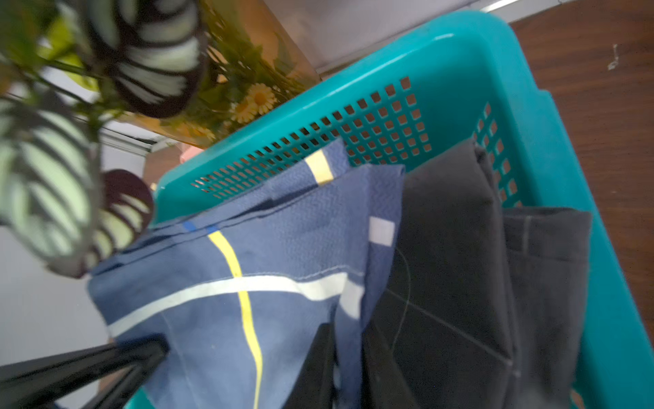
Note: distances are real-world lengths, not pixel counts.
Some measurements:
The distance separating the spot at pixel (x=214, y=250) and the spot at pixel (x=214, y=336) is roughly 61 mm.
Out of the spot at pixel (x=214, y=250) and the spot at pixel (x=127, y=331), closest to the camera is the spot at pixel (x=214, y=250).
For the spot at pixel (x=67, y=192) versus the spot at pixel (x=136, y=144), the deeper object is the spot at pixel (x=136, y=144).
